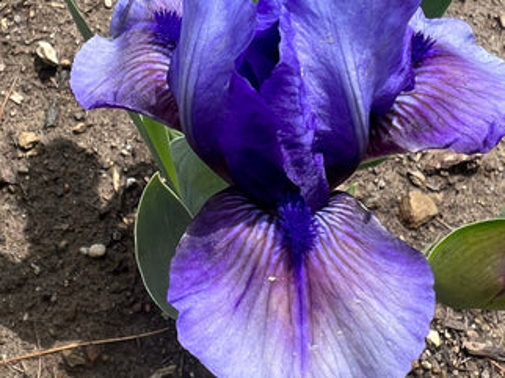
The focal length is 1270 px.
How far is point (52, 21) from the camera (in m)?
0.423
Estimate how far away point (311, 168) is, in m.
0.258
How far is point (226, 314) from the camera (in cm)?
24.6
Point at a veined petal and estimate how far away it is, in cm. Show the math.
Pixel: (300, 303)
Endpoints: (171, 275), (425, 334)
Size in pixels = √((425 − 171)² + (334 − 275)²) = 261 px
True size ≈ 5.1 cm
Distance = focal length × true size / size in pixels = 1270 × 5.1 / 261 = 24.8 cm
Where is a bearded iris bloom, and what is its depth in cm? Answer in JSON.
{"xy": [292, 163], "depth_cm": 25.7}
